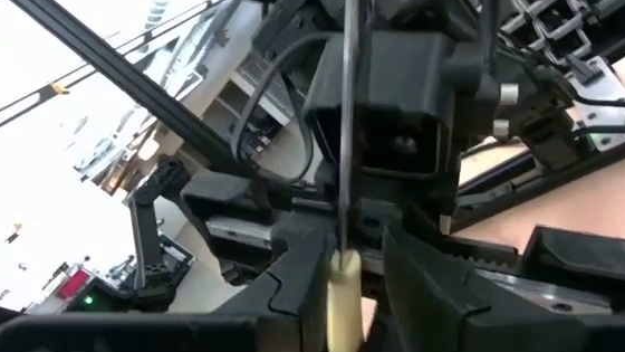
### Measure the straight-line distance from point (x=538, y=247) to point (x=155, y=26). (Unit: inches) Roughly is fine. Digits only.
184

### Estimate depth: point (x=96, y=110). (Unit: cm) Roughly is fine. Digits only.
449

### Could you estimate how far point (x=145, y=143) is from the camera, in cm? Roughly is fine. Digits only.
494

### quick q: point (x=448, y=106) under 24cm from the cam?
yes

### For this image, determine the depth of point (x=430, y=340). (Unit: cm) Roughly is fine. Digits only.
7

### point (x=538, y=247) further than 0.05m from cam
yes

